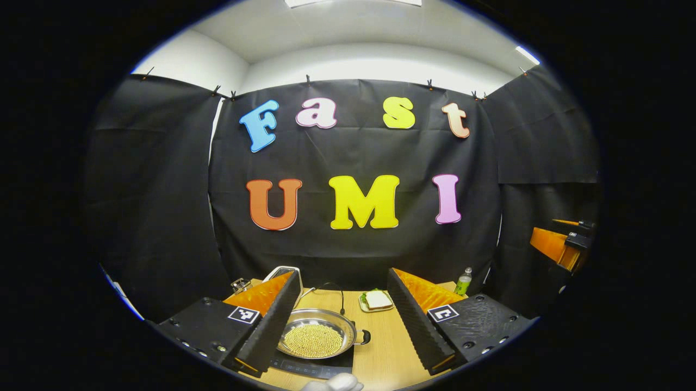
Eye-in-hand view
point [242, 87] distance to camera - 0.88 m
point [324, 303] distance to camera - 0.63 m
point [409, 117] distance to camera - 0.82 m
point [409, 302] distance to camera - 0.08 m
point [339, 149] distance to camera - 0.84 m
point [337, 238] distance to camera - 0.83 m
